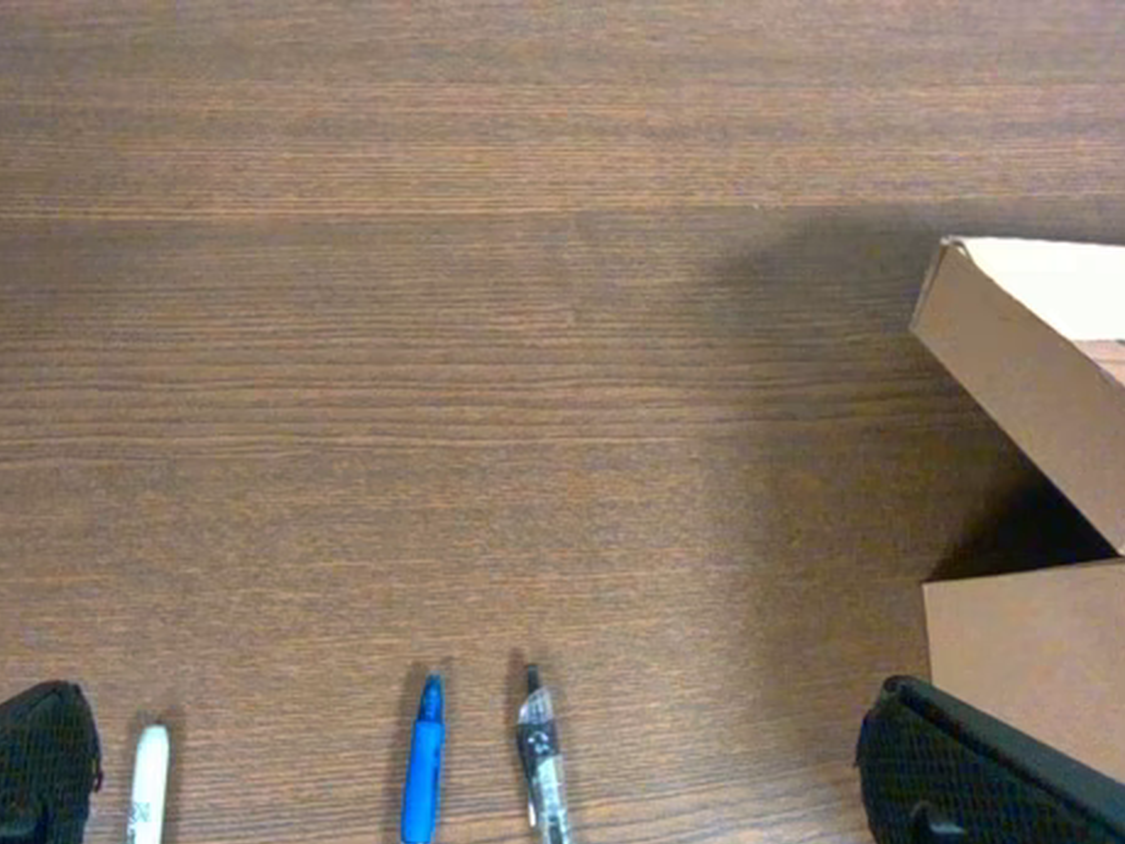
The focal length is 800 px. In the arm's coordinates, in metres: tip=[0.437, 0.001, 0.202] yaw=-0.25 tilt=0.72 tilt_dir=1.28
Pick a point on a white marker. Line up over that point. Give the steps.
White marker: at (143, 832)
Spot straight below the gripper: (469, 678)
Offset right in the picture ≈ -0.112 m
Offset up in the picture ≈ -0.053 m
Picture right, in the arm's axes = (cos(yaw), sin(yaw)) = (cos(-0.25), sin(-0.25)) = (0.969, -0.247)
Picture up, in the arm's axes = (-sin(yaw), cos(yaw)) = (0.247, 0.969)
Move = offset right * picture right + offset up * picture up = -0.112 * (0.969, -0.247) + (-0.053) * (0.247, 0.969) = (-0.122, -0.024) m
Target = tip + move = (0.437, 0.001) + (-0.122, -0.024) = (0.315, -0.023) m
Distance to move = sqrt((-0.122)^2 + (-0.024)^2) = 0.124 m
Lined up to begin with (within 0.02 m)? 0.124 >= 0.02, so no
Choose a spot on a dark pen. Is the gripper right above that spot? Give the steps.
Dark pen: at (534, 720)
Spot straight below the gripper: (469, 678)
Offset right in the picture ≈ 0.024 m
Offset up in the picture ≈ -0.014 m
Picture right, in the arm's axes = (cos(yaw), sin(yaw)) = (cos(-0.25), sin(-0.25)) = (0.969, -0.247)
Picture up, in the arm's axes = (-sin(yaw), cos(yaw)) = (0.247, 0.969)
Move = offset right * picture right + offset up * picture up = 0.024 * (0.969, -0.247) + (-0.014) * (0.247, 0.969) = (0.020, -0.019) m
Target = tip + move = (0.437, 0.001) + (0.020, -0.019) = (0.457, -0.018) m
Distance to move = sqrt(0.020^2 + (-0.019)^2) = 0.028 m
Lined up (within 0.02 m)? 0.028 >= 0.02, so no
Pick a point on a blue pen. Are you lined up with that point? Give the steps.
Blue pen: at (421, 796)
Spot straight below the gripper: (469, 678)
Offset right in the picture ≈ -0.017 m
Offset up in the picture ≈ -0.040 m
Picture right, in the arm's axes = (cos(yaw), sin(yaw)) = (cos(-0.25), sin(-0.25)) = (0.969, -0.247)
Picture up, in the arm's axes = (-sin(yaw), cos(yaw)) = (0.247, 0.969)
Move = offset right * picture right + offset up * picture up = -0.017 * (0.969, -0.247) + (-0.040) * (0.247, 0.969) = (-0.026, -0.035) m
Target = tip + move = (0.437, 0.001) + (-0.026, -0.035) = (0.411, -0.034) m
Distance to move = sqrt((-0.026)^2 + (-0.035)^2) = 0.044 m
Lined up (within 0.02 m)? 0.044 >= 0.02, so no
